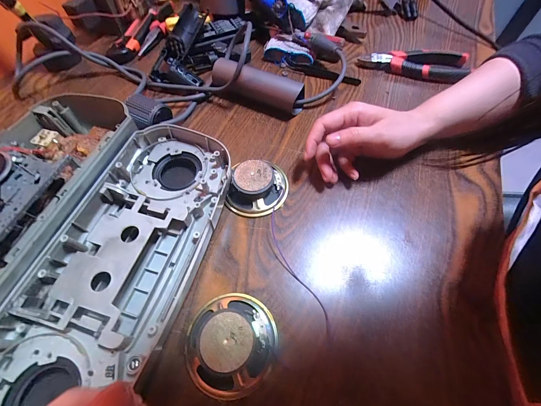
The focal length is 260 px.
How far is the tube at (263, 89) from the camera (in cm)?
34.3
